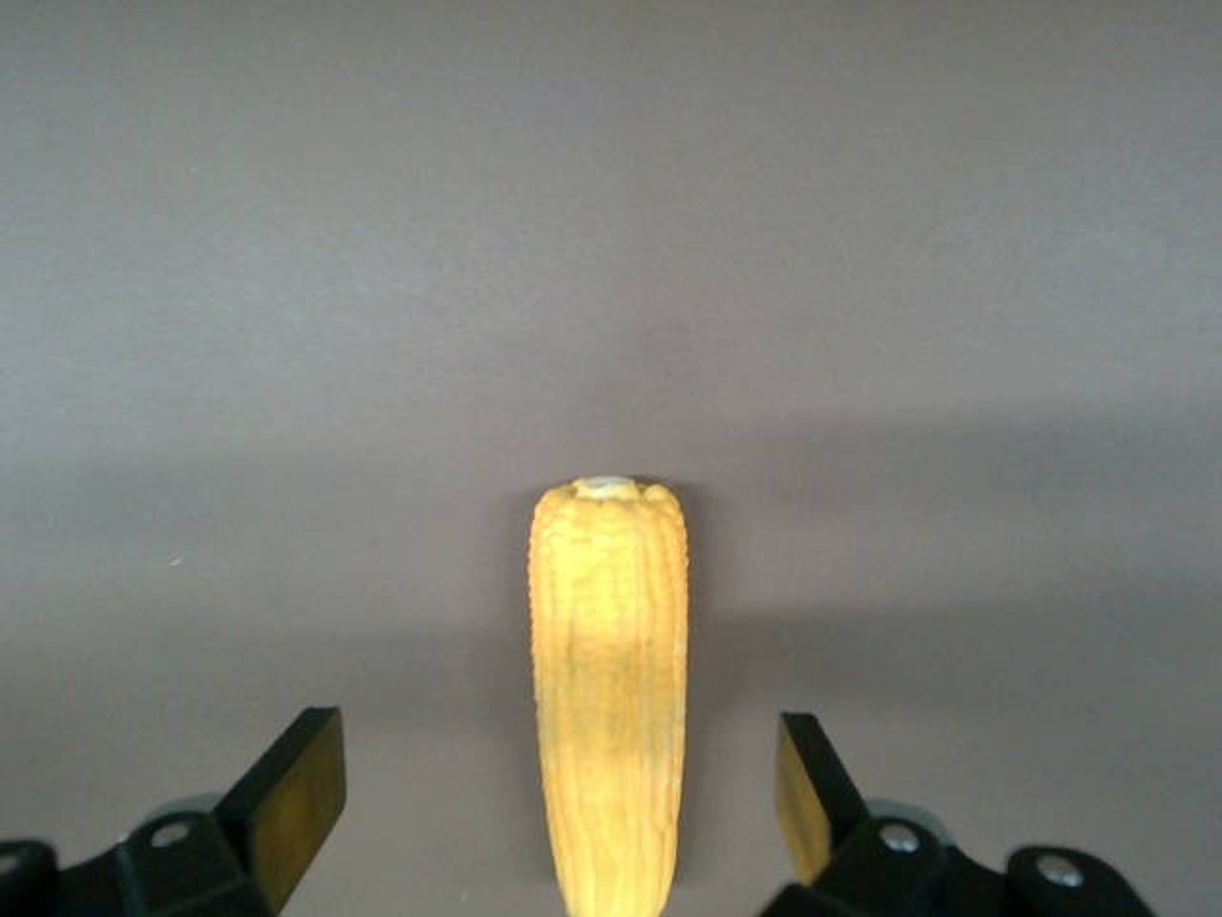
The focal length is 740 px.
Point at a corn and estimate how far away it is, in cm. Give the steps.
Position in the image: (608, 535)
Edges: (535, 697), (684, 697)
Span in pixels = 684 - 535 = 149 px
Physical span ≈ 4.8 cm
Distance from the camera = focal length * physical span / span in pixels = 740 * 4.8 / 149 = 23.8 cm
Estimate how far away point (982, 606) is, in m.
0.26
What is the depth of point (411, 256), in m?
0.26
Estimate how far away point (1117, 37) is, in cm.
22.8
